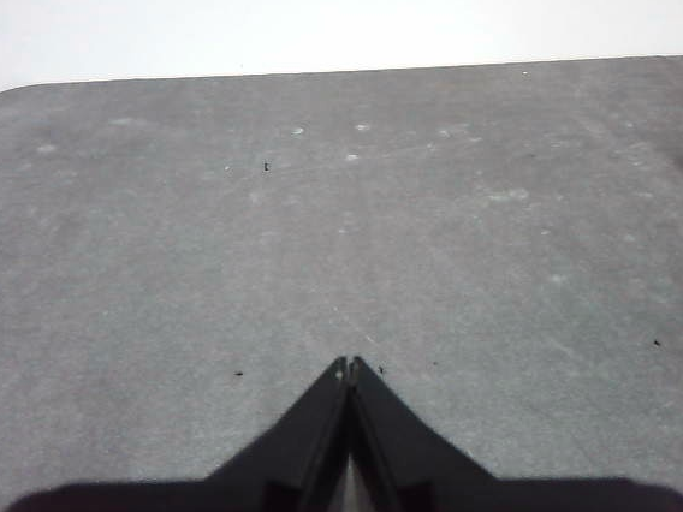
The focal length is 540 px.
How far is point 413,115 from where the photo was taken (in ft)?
1.860

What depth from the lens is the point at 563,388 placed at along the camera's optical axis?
0.854 feet

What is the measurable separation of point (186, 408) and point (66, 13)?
1.892ft

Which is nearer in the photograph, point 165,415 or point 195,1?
point 165,415

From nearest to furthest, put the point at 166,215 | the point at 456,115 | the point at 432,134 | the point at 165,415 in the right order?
1. the point at 165,415
2. the point at 166,215
3. the point at 432,134
4. the point at 456,115

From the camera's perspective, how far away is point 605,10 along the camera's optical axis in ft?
2.249

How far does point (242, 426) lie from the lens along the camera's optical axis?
0.812ft

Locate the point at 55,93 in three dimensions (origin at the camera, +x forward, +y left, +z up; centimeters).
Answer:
(65.5, 33.7, 19.2)

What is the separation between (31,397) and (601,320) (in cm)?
29.6

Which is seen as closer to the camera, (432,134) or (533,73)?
(432,134)

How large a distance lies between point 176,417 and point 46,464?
55 millimetres

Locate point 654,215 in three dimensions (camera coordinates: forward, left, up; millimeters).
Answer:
(391, -224, 29)

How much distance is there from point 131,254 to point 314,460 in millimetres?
314

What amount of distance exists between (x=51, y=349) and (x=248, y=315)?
0.104 metres

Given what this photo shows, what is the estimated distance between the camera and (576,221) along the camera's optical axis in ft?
1.266

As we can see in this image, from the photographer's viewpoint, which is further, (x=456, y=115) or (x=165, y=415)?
(x=456, y=115)

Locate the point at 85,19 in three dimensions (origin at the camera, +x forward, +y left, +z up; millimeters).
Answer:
(649, 298, 276)

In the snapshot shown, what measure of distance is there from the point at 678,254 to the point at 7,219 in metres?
0.467

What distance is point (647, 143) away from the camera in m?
0.494

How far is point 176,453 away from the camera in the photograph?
236 mm

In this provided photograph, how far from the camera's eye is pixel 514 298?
318 millimetres

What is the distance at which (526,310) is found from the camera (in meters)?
0.308

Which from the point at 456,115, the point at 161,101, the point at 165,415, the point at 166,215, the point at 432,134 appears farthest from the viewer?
the point at 161,101
